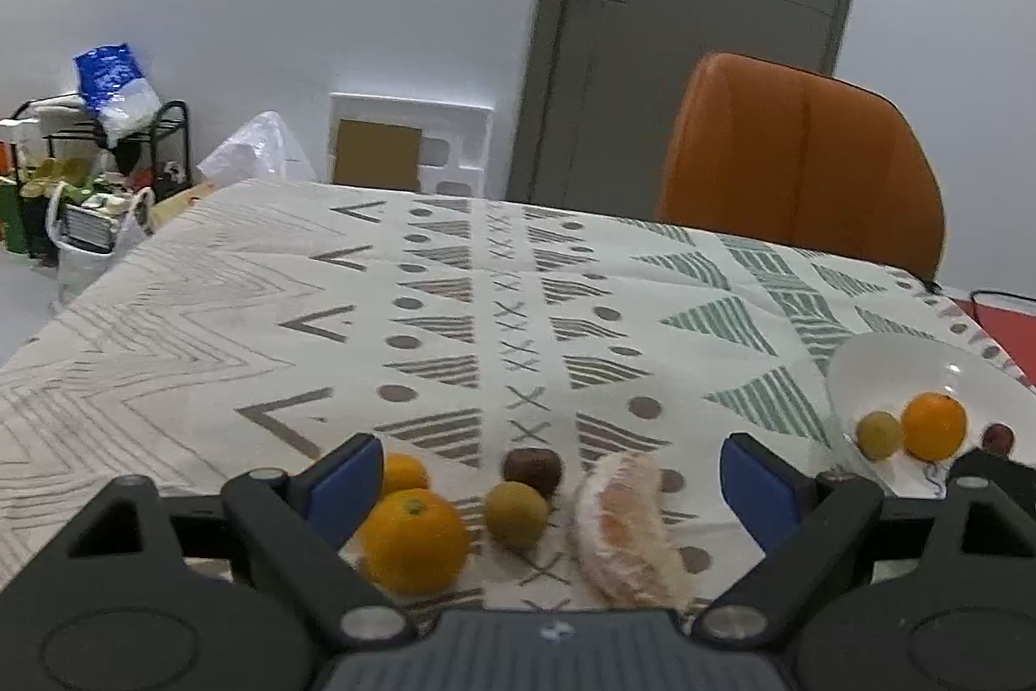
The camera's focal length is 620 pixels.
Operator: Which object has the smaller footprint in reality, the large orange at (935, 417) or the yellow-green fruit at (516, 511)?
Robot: yellow-green fruit
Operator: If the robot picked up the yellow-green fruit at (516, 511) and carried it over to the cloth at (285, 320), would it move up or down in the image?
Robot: up
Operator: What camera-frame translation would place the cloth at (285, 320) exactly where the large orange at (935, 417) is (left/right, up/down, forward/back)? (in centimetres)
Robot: right: 36.8 / down: 5.5 / back: 3.4
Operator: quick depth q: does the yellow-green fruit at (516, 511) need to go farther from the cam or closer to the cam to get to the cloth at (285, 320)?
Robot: farther
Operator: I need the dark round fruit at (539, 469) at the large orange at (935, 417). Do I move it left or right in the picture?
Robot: right
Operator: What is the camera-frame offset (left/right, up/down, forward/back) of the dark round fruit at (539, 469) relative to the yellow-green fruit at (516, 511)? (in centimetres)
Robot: right: 0.8 / up: 1.0 / forward: 2.3
